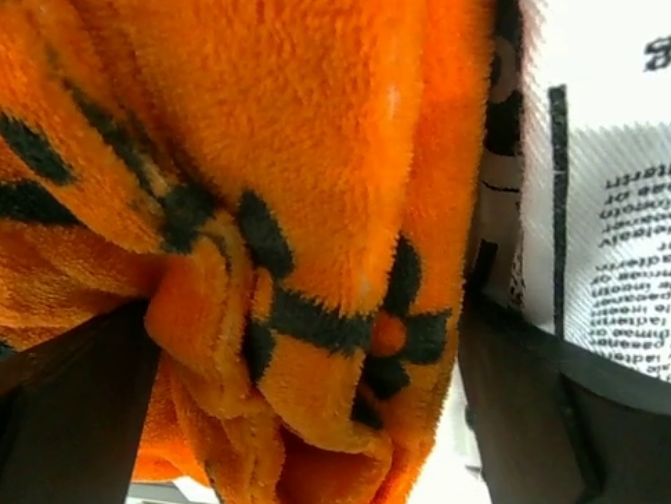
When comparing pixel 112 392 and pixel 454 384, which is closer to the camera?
pixel 112 392

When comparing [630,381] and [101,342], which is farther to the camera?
[101,342]

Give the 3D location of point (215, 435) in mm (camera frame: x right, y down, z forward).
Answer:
(-27, 41, 121)

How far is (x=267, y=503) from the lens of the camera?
0.407ft

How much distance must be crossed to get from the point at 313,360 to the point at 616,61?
6.6cm

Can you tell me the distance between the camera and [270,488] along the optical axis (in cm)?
12.3

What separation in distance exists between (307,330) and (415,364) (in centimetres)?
2.6

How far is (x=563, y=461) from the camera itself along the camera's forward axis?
82 millimetres

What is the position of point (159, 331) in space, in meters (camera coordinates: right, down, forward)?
(-0.033, 0.015, 0.103)

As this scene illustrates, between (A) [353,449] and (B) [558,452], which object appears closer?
(B) [558,452]

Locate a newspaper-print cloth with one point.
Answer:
(657, 218)

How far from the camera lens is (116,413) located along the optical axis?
118 mm

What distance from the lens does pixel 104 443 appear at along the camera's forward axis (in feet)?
0.366

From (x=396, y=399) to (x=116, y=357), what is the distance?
61 millimetres

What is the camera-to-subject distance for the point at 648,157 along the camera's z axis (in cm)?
7.8

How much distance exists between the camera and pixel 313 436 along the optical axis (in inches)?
4.24

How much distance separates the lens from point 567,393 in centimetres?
8.1

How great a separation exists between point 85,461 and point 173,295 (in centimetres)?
3.7
